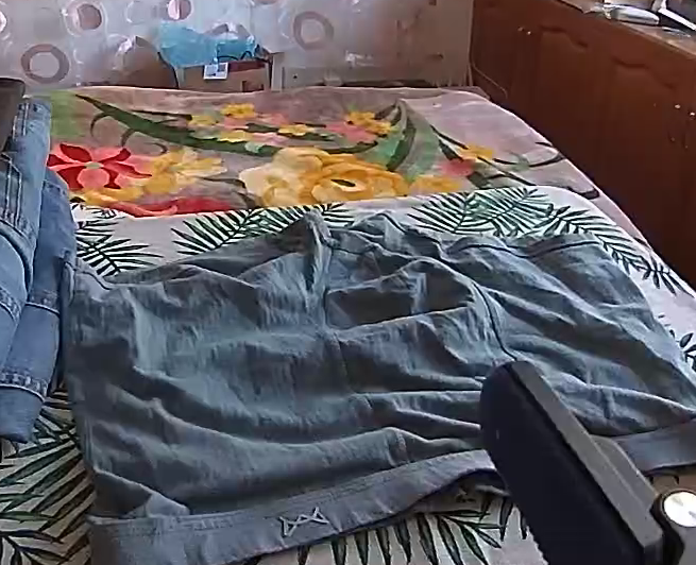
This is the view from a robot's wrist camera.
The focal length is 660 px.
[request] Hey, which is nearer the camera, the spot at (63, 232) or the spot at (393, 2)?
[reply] The spot at (63, 232)
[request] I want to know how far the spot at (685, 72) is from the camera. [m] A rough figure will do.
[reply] About 1.43 m
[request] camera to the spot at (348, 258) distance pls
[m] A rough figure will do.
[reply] About 0.48 m
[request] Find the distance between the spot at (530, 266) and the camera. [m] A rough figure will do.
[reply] About 0.50 m
